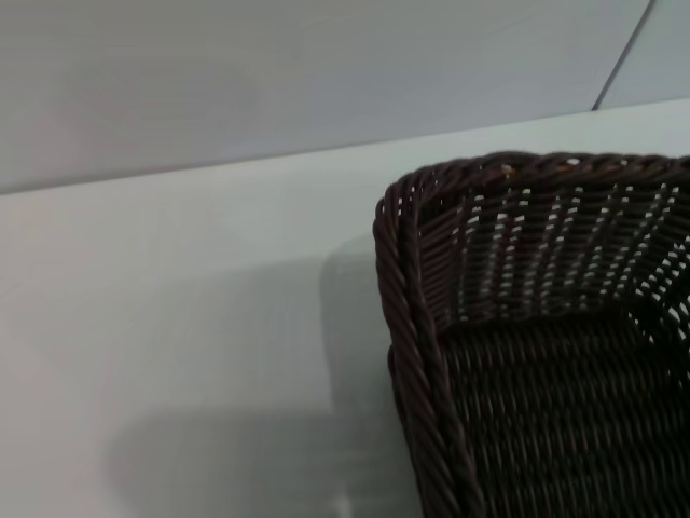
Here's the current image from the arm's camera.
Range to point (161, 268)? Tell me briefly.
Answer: Somewhere near 15.1 in.
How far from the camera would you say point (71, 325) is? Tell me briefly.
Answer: 14.1 in.
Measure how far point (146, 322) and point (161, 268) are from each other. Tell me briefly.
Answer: That's roughly 1.4 in.
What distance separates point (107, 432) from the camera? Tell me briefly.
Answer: 12.8 in or so.
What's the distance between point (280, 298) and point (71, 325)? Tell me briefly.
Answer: Straight line: 4.5 in.
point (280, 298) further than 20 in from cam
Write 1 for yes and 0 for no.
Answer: 0
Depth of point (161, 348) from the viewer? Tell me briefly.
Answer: Roughly 13.9 in.
